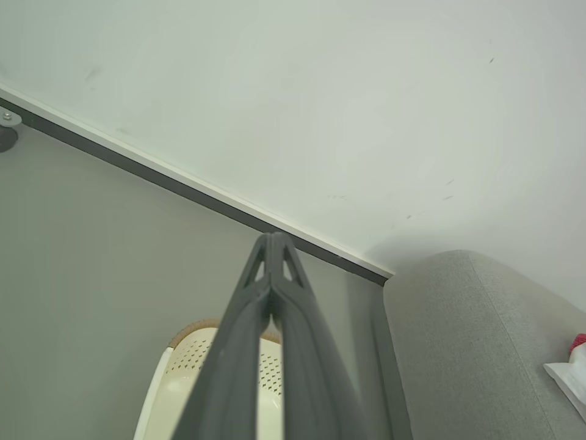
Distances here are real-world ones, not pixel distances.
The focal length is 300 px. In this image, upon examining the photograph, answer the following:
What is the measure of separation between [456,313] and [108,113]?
0.795 m

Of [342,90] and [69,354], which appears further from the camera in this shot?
[342,90]

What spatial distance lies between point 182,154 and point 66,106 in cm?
24.9

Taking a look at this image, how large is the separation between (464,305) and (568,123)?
1.348 feet

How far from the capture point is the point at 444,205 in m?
0.725

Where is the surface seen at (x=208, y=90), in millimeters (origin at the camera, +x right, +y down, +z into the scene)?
(-158, -245, 551)

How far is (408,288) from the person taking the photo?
0.673 meters

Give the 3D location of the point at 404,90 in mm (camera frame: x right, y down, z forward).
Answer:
(202, -235, 556)

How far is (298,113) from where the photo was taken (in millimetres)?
583

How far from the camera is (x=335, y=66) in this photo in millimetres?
528

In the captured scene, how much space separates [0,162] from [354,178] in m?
0.719

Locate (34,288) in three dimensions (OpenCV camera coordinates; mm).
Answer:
(-406, 107, 417)

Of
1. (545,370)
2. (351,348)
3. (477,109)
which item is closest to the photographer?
(545,370)

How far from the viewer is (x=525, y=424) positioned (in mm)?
415

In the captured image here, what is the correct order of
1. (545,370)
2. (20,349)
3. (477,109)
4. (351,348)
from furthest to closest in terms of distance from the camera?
(351,348) → (477,109) → (545,370) → (20,349)

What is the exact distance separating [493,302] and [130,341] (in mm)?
643

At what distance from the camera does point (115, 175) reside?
641mm

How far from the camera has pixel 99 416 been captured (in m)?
0.367

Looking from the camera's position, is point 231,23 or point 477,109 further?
point 477,109

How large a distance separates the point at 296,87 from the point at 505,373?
1.955 feet

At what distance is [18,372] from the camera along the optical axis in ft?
1.130

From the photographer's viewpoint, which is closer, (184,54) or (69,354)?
(69,354)

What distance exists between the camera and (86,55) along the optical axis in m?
0.506
